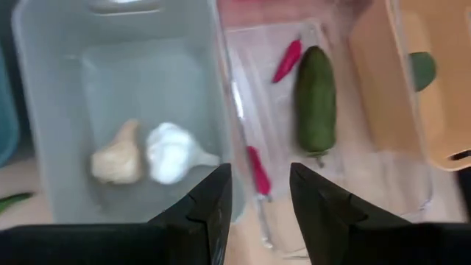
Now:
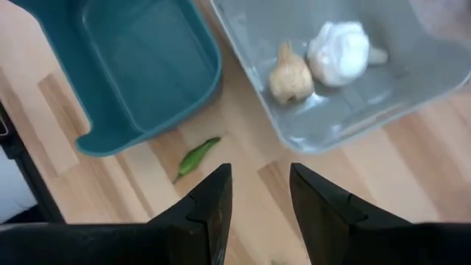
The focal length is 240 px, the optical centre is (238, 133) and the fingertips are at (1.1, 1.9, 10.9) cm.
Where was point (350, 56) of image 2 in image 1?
[167, 165]
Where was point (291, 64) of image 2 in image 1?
[118, 150]
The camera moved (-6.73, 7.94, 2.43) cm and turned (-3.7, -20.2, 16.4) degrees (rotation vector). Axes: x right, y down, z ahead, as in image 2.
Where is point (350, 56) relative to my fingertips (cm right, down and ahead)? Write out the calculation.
In image 1: (167, 165)
Lens distortion: small
Without the rotation = (167, 165) rotated by (3.7, 20.2, -16.4) degrees = (262, 155)
Disparity in y = 155 - 56 = 99 px
Pixels from centre = 155 - 133 = 22 px
Depth = (focal length * move down - pixels from centre * move ahead) / disparity = (240 * 7.94 - 22 * 2.43) / 99 = (1905.6 - 53.46) / 99 = 1852.14 / 99 = 18.7 cm
Right of the camera = (x - centre x) * depth / focal length = (350 - 238) * 18.7 / 240 = 8.7 cm
Down from the camera = (y - centre y) * depth / focal length = (56 - 133) * 18.7 / 240 = -6.0 cm
From the fingertips = (right, down, depth) - fingertips = (8.7, -6.0, 18.7) - (1.1, 1.9, 10.9) = (7.6, -7.9, 7.8) cm
Is that point where the fingertips would close? no
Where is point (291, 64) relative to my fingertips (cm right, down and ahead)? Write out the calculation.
In image 1: (118, 150)
Lens distortion: small
Without the rotation = (118, 150) rotated by (3.7, 20.2, -16.4) degrees = (217, 152)
Disparity in y = 152 - 64 = 88 px
Pixels from centre = 152 - 133 = 19 px
Depth = (focal length * move down - pixels from centre * move ahead) / disparity = (240 * 7.94 - 19 * 2.43) / 88 = (1905.6 - 46.17) / 88 = 1859.43 / 88 = 21.1 cm
Right of the camera = (x - centre x) * depth / focal length = (291 - 238) * 21.1 / 240 = 4.7 cm
Down from the camera = (y - centre y) * depth / focal length = (64 - 133) * 21.1 / 240 = -6.1 cm
From the fingertips = (right, down, depth) - fingertips = (4.7, -6.1, 21.1) - (1.1, 1.9, 10.9) = (3.6, -8.0, 10.2) cm
Is that point where the fingertips would close? no
